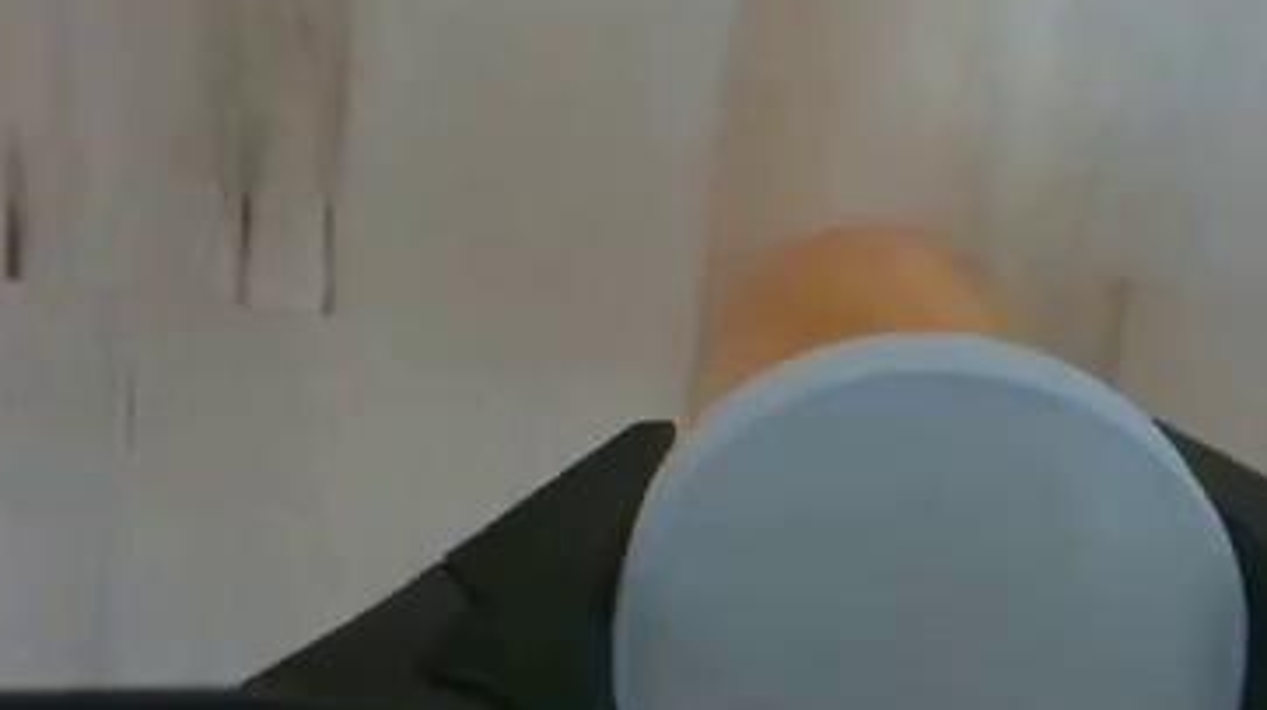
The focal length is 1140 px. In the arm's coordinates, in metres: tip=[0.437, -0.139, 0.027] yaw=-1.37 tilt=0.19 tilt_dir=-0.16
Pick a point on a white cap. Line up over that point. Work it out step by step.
White cap: at (687, 596)
Spot straight below the gripper: (895, 461)
Error right in the image: about -0.019 m
Error up in the image: about 0.003 m
Image right, in the arm's axes = (cos(yaw), sin(yaw)) = (cos(-1.37), sin(-1.37)) = (0.199, -0.980)
Image up, in the arm's axes = (-sin(yaw), cos(yaw)) = (0.980, 0.199)
Move = error right * image right + error up * image up = -0.019 * (0.199, -0.980) + 0.003 * (0.980, 0.199) = (-0.001, 0.019) m
New position = tip + move = (0.437, -0.139) + (-0.001, 0.019) = (0.436, -0.120) m
Distance to move = sqrt((-0.001)^2 + 0.019^2) = 0.019 m
Lined up to begin with (within 0.02 m)? 0.019 < 0.02, so yes
